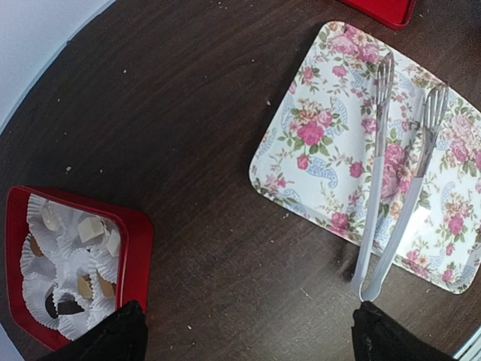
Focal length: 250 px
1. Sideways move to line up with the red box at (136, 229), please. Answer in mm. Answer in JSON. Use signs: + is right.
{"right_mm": -103}
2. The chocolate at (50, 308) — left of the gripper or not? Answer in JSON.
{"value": true}
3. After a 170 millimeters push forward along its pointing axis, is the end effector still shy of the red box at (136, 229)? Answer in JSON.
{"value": false}
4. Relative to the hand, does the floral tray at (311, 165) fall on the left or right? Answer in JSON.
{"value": "right"}
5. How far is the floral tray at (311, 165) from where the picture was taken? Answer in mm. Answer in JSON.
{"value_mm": 236}
